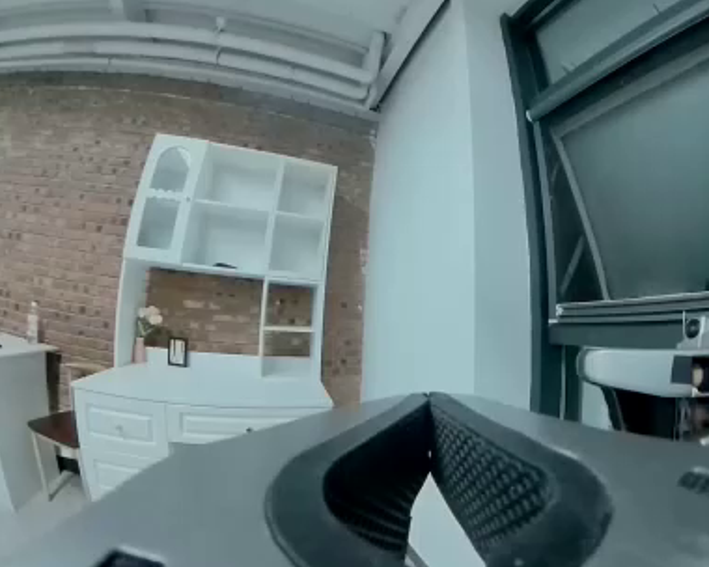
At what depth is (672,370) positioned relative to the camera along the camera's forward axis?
9.6 cm

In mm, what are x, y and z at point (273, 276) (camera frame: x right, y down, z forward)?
(-405, -30, 1431)

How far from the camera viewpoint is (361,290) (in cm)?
186.7

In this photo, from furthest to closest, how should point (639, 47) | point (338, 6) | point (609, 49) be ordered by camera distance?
1. point (338, 6)
2. point (609, 49)
3. point (639, 47)

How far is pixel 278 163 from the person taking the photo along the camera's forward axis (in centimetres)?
149.7

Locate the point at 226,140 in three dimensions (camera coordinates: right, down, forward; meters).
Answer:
(-0.857, -0.887, 1.683)

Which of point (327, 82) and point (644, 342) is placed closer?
point (644, 342)

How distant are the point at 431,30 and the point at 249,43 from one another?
105.5 cm

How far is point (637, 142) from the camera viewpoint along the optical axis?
1.832 ft

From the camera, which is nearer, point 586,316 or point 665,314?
point 665,314

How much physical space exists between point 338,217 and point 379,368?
993 millimetres

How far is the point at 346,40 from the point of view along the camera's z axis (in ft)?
5.255

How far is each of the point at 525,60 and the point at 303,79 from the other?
130.7cm

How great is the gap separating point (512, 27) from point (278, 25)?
4.934 ft

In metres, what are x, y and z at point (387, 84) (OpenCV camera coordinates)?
(0.172, -1.426, 1.744)

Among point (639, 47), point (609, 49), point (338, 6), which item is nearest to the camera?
point (639, 47)

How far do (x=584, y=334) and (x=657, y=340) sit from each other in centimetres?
21.7

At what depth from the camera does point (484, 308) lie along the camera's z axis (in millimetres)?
756

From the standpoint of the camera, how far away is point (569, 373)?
76.6 centimetres

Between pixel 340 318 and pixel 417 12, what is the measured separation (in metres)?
1.905

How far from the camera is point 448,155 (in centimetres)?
93.9

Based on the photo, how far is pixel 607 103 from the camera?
0.597 metres

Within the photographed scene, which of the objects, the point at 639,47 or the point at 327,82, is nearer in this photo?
the point at 639,47
